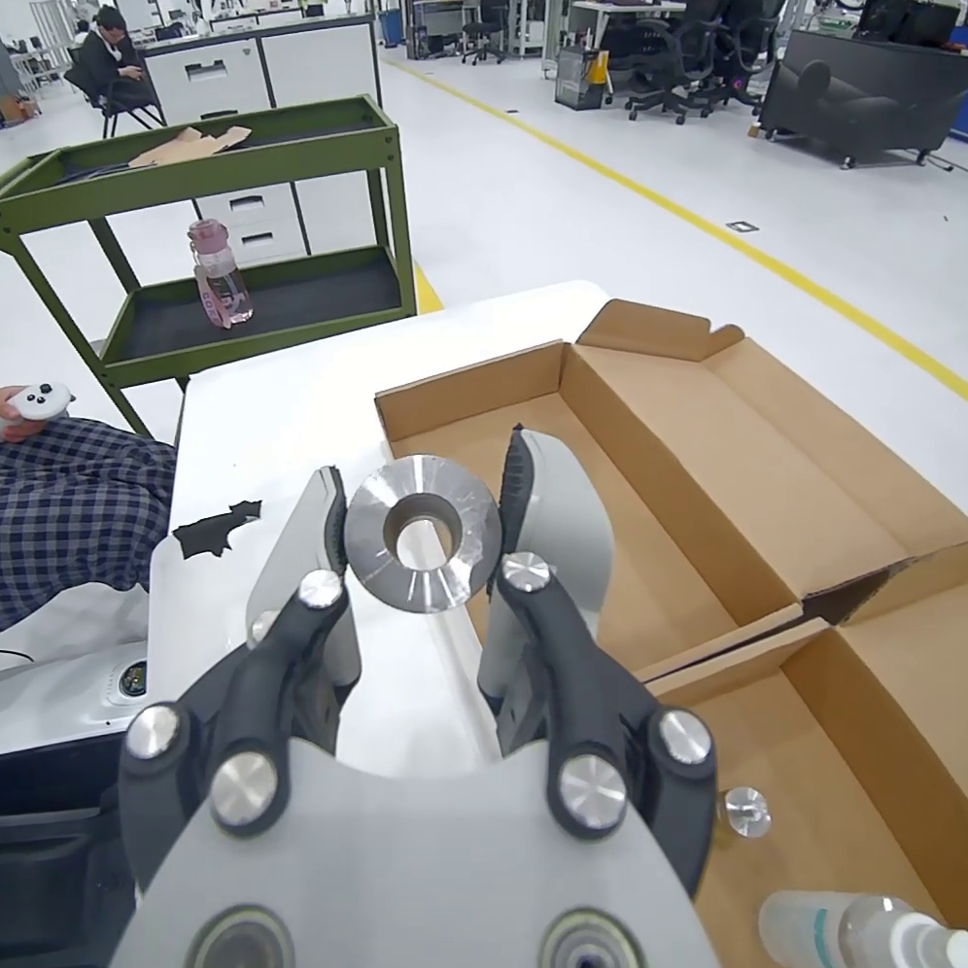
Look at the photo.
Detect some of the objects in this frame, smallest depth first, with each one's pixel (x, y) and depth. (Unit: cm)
small metal cylinder: [743, 812]; 23.0 cm
pink water bottle: [224, 298]; 101.7 cm
white drawer cabinet: [195, 83]; 135.1 cm
white drawer cabinet: [314, 65]; 141.4 cm
white drawer cabinet: [261, 223]; 177.5 cm
black office chair: [111, 114]; 327.2 cm

